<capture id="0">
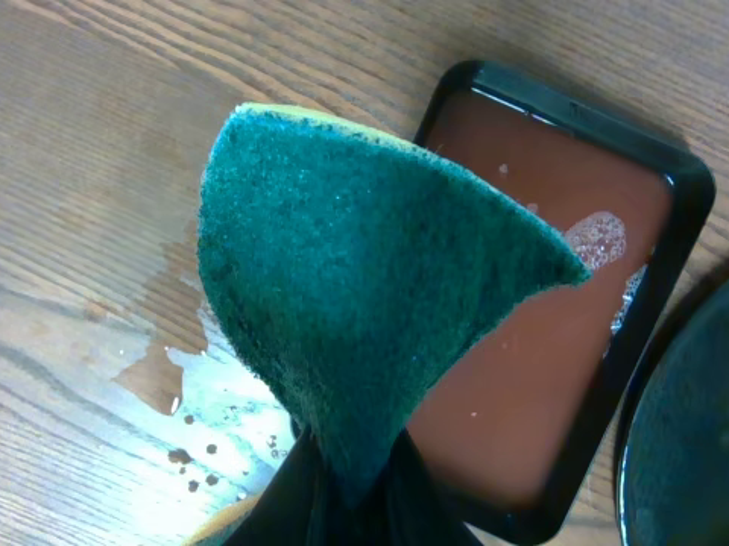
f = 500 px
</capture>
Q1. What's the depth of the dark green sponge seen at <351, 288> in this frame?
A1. 7.4 centimetres

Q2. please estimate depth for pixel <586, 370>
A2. 34.4 centimetres

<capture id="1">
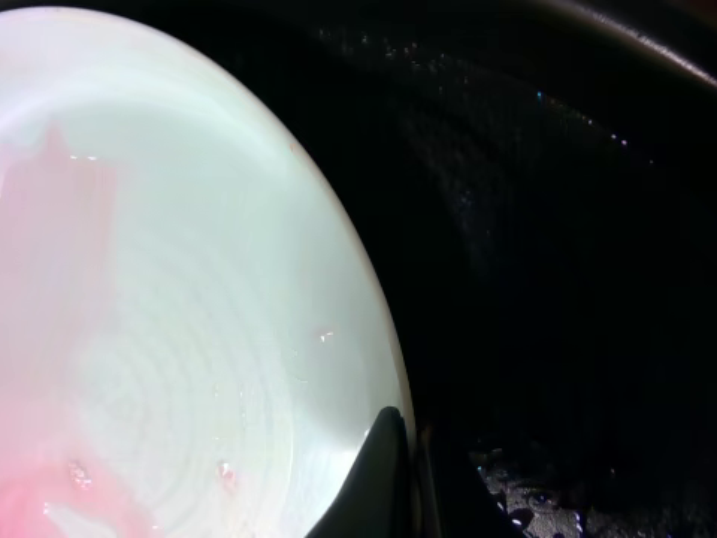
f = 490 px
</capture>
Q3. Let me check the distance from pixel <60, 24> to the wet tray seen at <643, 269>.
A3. 15.0 centimetres

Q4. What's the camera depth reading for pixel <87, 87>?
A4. 13.2 centimetres

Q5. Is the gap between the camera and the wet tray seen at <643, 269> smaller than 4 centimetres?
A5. no

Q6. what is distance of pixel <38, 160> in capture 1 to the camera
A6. 14.3 centimetres

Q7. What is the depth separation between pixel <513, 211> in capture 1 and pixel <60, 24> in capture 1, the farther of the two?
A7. 3.0 centimetres

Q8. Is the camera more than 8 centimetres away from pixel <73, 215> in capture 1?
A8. yes

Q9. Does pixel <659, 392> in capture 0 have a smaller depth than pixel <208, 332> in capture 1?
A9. no

